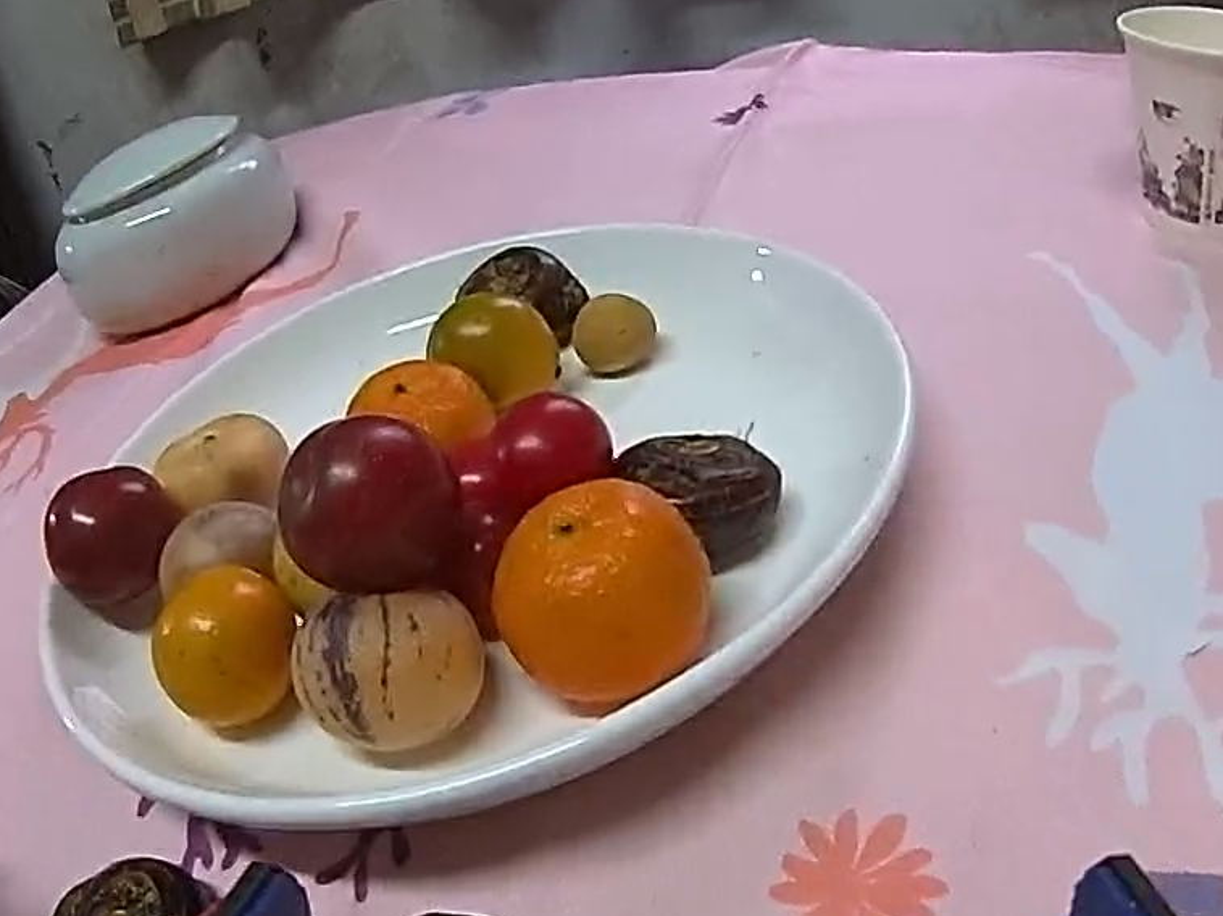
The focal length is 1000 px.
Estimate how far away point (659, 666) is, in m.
0.203
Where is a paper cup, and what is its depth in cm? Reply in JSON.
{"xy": [1207, 73], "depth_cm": 28.0}
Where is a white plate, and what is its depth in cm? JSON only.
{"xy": [776, 349], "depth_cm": 30.6}
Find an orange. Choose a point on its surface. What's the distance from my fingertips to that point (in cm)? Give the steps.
Where the fingertips would meet: pixel (705, 872), depth: about 12.9 cm
Orange: pixel (597, 574), depth: about 19.5 cm
Ahead = object depth - fingertip depth = 19.5 - 12.9 = 6.6 cm
Right of the fingertips: about -2.1 cm
Down from the fingertips: about -4.1 cm
Total distance = sqrt(ahead^2 + right^2 + down^2) = sqrt(6.6^2 + (-2.1)^2 + (-4.1)^2) = 8.0 cm
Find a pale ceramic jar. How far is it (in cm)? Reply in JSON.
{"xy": [176, 218], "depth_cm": 42.2}
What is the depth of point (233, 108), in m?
1.104
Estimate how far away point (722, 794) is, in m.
0.207
